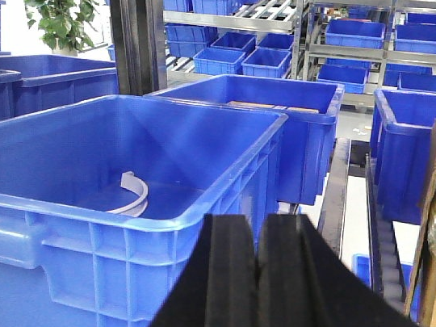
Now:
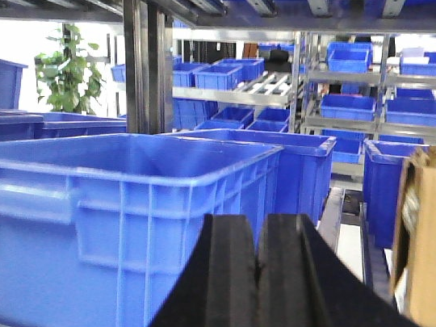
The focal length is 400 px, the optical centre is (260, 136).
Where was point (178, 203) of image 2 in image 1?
[161, 247]
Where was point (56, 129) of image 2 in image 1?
[37, 86]
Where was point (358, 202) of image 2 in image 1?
[364, 152]
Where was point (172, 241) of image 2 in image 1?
[157, 288]
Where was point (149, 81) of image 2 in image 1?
[138, 24]
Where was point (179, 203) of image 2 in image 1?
[163, 247]
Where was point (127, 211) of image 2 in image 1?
[101, 255]
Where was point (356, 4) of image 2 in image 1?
out of view
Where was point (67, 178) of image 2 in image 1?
[26, 213]
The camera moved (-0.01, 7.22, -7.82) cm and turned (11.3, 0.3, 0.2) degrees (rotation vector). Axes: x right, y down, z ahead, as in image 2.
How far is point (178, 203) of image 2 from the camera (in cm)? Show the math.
Match in image 1: (161, 247)
Lens distortion: small
Corrected for the turn = (161, 247) rotated by (-11.3, -0.3, -0.2) degrees = (151, 339)
Disparity in y = 339 - 203 = 136 px
Pixels from centre = 339 - 136 = 203 px
Depth = (focal length * move down - pixels from centre * move ahead) / disparity = (400 * 7.22 - 203 * (-7.82)) / 136 = (2888 - (-1587.46)) / 136 = 4475.46 / 136 = 32.9 cm
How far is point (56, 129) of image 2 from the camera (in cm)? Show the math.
Match in image 1: (37, 86)
Lens distortion: small
Corrected for the turn = (37, 86) rotated by (-11.3, -0.3, -0.2) degrees = (35, 166)
Disparity in y = 166 - 129 = 37 px
Pixels from centre = 166 - 136 = 30 px
Depth = (focal length * move down - pixels from centre * move ahead) / disparity = (400 * 7.22 - 30 * (-7.82)) / 37 = (2888 - (-234.6)) / 37 = 3122.6 / 37 = 84.4 cm
